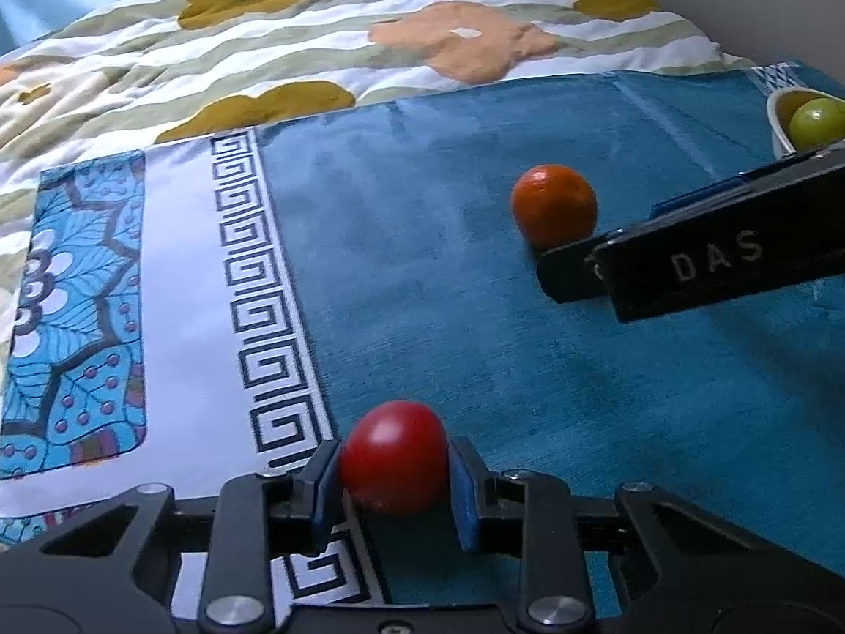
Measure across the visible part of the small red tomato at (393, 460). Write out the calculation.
True span ≈ 3.0 cm
Edge pixels: (393, 401), (393, 514)
Span in the image = 514 - 401 = 113 px
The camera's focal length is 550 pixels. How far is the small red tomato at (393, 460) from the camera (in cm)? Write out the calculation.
Distance from the camera = focal length * true span / span in the image = 550 * 3.0 / 113 = 14.6 cm
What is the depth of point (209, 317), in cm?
20.4
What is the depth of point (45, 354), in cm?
19.1
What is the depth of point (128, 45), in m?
0.806
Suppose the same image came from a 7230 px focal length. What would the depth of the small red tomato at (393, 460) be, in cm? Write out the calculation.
Distance from the camera = focal length * true span / span in the image = 7230 * 3.0 / 113 = 191.9 cm
